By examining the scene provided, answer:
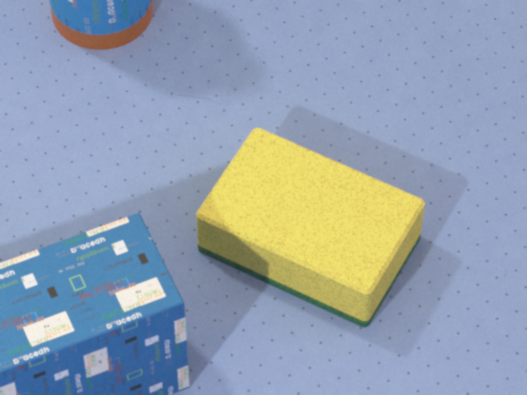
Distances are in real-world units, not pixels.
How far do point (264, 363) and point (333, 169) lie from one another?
11.9 centimetres

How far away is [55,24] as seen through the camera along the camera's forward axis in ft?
4.104

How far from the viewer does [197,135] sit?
3.965ft

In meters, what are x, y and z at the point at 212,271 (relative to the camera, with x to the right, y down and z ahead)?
(-0.030, 0.043, 1.154)

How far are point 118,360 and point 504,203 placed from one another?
26.7cm

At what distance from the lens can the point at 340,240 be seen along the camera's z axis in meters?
1.119

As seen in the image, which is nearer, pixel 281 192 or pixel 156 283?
pixel 156 283

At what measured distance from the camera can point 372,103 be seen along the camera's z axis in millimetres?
1223

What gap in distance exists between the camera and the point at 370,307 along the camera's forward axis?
111.6 cm

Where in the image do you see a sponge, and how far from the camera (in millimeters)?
(310, 226), 1125 millimeters

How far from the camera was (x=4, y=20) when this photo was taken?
49.57 inches

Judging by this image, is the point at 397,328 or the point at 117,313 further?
the point at 397,328

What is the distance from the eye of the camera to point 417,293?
3.758 ft

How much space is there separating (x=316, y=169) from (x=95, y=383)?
7.36 inches

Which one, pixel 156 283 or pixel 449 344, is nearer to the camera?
pixel 156 283

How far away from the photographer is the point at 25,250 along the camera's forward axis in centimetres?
116.1

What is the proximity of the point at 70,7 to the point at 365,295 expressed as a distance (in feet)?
0.884

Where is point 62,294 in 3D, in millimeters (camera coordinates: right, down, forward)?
(-104, 50, 1037)
